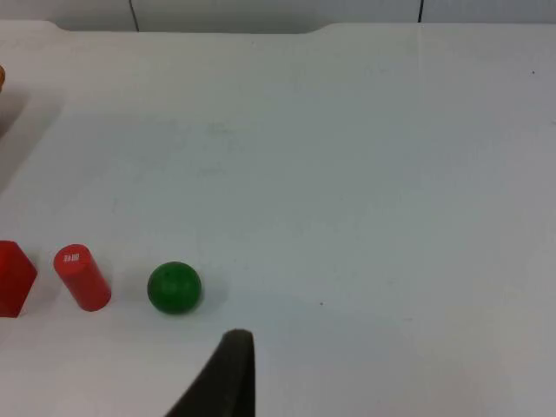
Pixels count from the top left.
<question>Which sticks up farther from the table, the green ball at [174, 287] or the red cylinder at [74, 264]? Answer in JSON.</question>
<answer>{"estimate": "red cylinder"}</answer>
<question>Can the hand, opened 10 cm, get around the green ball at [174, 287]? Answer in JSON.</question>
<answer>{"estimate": true}</answer>
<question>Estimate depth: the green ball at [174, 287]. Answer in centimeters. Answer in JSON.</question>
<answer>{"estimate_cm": 42.1}</answer>
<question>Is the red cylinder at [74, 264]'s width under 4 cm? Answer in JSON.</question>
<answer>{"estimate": true}</answer>
